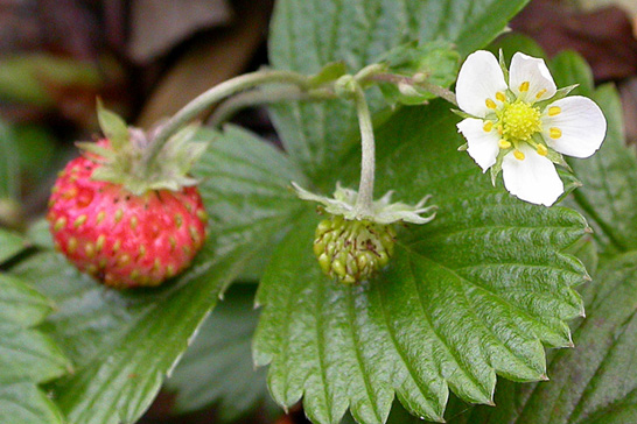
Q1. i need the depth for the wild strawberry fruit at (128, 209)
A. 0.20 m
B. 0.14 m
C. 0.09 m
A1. B. 0.14 m

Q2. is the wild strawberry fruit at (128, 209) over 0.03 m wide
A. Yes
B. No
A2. B. No

